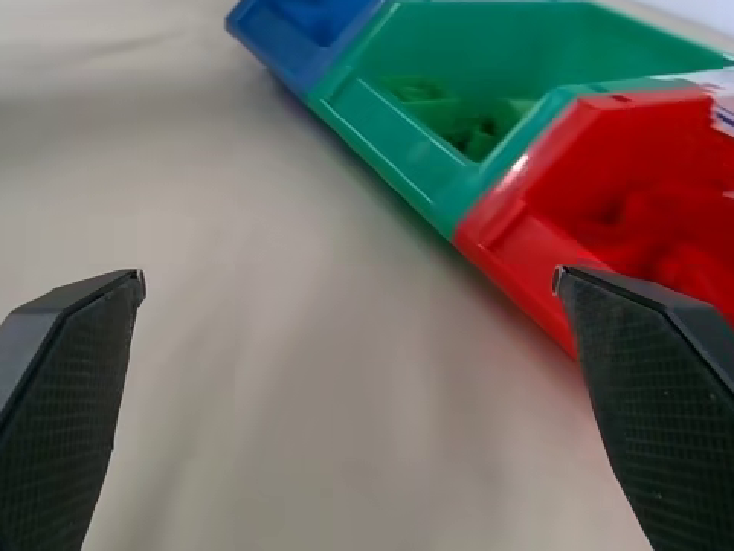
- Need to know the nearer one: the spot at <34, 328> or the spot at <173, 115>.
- the spot at <34, 328>
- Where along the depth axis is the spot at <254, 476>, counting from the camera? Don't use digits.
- sixteen centimetres
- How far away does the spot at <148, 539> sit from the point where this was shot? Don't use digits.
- fourteen centimetres
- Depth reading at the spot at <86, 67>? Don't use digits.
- thirty-five centimetres
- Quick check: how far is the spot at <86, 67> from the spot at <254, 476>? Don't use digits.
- twenty-nine centimetres
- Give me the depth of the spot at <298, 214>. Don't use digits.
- twenty-six centimetres
